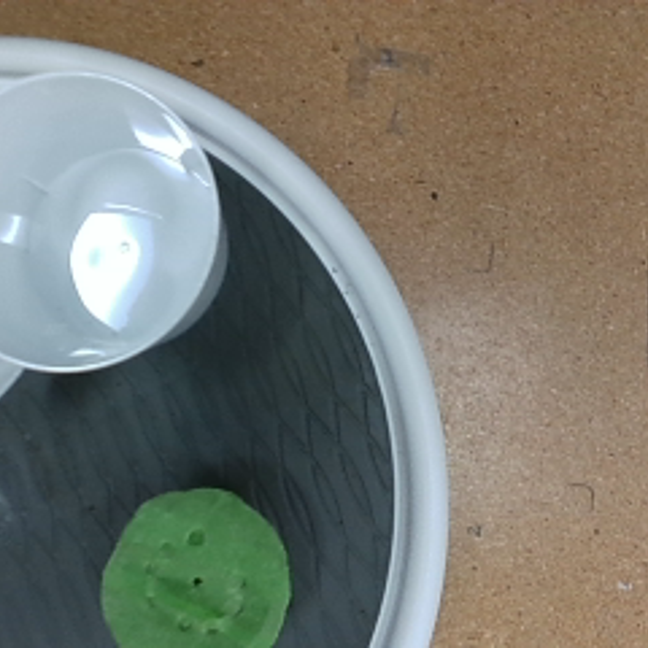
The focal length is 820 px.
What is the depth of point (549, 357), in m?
0.444
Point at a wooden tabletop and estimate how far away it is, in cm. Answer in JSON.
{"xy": [554, 217], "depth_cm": 44.8}
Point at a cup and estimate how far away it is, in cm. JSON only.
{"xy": [68, 225], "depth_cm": 27.1}
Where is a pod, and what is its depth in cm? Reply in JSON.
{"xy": [198, 568], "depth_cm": 23.6}
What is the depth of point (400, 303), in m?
0.264
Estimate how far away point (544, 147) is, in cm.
45.1
